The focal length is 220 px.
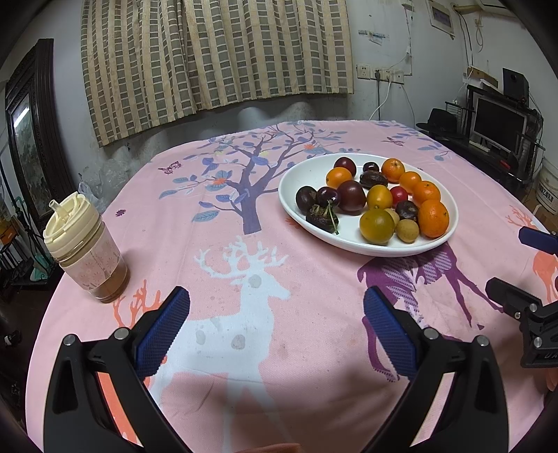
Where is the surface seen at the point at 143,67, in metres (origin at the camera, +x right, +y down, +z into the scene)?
(-0.632, -0.771, 0.649)

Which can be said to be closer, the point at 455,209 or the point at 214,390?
the point at 214,390

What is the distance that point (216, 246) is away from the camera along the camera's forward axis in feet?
0.847

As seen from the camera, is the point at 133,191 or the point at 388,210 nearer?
the point at 388,210

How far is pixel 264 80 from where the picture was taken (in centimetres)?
83.7

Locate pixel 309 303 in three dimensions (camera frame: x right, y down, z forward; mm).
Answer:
(31, 68, 186)

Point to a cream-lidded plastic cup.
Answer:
(85, 249)

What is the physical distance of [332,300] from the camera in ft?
0.607

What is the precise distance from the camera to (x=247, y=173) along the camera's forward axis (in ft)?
1.341

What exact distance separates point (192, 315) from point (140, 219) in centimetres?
23.6

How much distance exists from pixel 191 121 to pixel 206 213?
92.6cm

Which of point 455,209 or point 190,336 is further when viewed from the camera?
point 455,209

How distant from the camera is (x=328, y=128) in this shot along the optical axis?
2.031 ft

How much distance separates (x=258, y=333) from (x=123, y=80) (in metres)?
1.274

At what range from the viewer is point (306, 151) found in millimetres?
469

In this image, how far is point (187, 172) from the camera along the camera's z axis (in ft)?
1.497

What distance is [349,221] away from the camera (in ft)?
0.844

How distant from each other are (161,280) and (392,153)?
0.525 m
